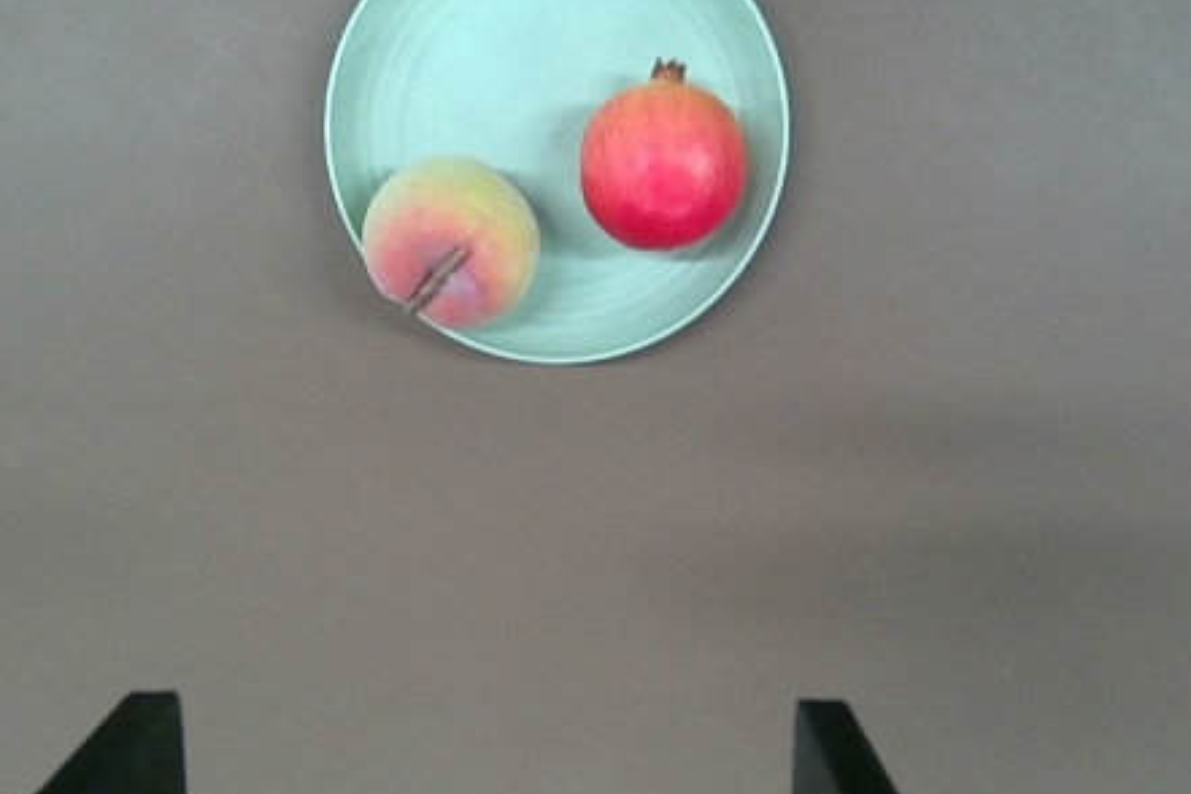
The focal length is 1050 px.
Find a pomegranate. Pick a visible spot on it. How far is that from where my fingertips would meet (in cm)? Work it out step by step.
Where the fingertips would meet: pixel (499, 722), depth ≈ 16.4 cm
Pomegranate: pixel (665, 147), depth ≈ 45.4 cm
Ahead = object depth - fingertip depth = 45.4 - 16.4 = 29.0 cm
Right of the fingertips ≈ 5.3 cm
Down from the fingertips ≈ -14.4 cm
Total distance = √(ahead² + right² + down²) = √(29.0² + 5.3² + (-14.4)²) = 32.8 cm
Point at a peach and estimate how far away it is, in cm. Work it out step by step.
Location: (449, 230)
Opposite edges: (371, 200), (531, 279)
Span in pixels = √((531 - 371)² + (279 - 200)²) = 178 px
Actual span ≈ 8.1 cm
Depth = focal length × actual span / span in pixels = 1050 × 8.1 / 178 = 47.8 cm
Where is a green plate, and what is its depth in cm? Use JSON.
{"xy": [541, 1], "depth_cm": 51.7}
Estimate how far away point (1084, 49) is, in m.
0.526
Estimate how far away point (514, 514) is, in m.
0.561
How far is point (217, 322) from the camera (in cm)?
54.6
